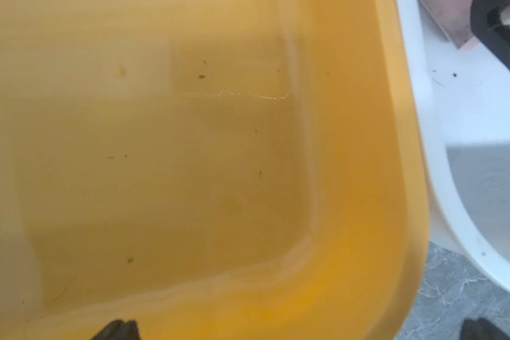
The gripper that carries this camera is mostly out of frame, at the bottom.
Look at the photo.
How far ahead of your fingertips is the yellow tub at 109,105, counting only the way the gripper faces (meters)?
0.092m.
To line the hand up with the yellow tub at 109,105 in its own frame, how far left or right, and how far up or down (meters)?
Left by 0.089m and up by 0.026m.
